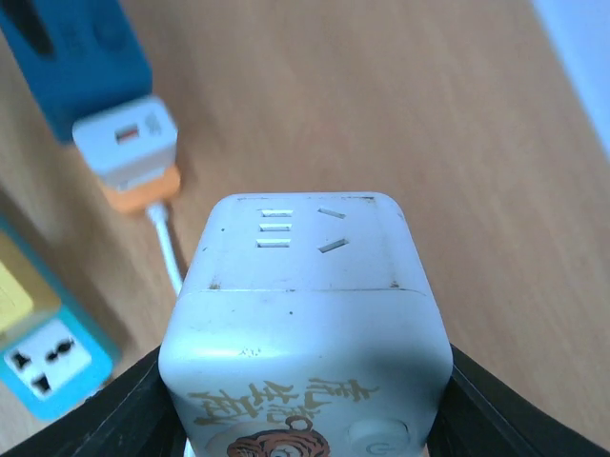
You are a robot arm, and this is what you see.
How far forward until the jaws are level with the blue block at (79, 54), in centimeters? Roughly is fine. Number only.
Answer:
14
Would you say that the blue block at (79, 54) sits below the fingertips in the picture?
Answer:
no
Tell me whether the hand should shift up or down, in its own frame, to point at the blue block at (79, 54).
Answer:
up
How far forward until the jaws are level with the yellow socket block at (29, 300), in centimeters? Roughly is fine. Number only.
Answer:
7
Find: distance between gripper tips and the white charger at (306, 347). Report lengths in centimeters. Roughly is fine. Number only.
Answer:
3
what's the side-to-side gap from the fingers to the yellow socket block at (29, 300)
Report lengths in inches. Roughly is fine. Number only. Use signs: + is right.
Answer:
-5
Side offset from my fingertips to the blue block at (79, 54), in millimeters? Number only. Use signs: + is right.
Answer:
-117
